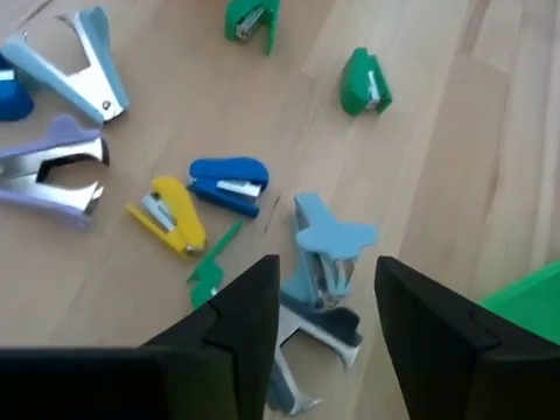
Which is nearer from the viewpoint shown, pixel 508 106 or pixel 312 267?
pixel 312 267

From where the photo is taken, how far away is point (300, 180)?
212 millimetres

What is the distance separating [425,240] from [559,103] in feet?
0.559

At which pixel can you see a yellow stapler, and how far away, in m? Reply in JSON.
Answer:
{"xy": [167, 218], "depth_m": 0.177}

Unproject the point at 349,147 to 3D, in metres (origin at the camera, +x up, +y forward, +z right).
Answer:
(0.037, 0.225, 0.042)

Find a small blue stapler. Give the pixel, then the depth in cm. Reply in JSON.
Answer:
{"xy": [229, 181], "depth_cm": 18.9}

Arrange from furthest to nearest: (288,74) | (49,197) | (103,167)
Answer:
(288,74)
(103,167)
(49,197)

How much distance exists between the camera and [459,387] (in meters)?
0.062

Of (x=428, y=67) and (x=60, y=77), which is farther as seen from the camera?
(x=428, y=67)

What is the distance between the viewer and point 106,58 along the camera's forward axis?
0.630 ft

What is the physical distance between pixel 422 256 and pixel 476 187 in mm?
63

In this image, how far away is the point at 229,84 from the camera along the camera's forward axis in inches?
8.77

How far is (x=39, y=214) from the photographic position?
0.181 m

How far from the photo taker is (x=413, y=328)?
79mm

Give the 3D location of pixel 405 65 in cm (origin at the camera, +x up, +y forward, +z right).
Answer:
(9.9, 25.4, 8.6)

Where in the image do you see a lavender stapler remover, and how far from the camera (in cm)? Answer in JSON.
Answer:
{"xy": [42, 167], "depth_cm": 17.7}

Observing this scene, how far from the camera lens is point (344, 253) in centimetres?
15.6

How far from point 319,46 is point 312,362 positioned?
0.627ft

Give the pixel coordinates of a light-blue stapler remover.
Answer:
[324,266]

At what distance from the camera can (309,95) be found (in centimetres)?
23.1

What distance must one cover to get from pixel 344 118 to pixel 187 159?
0.098 m
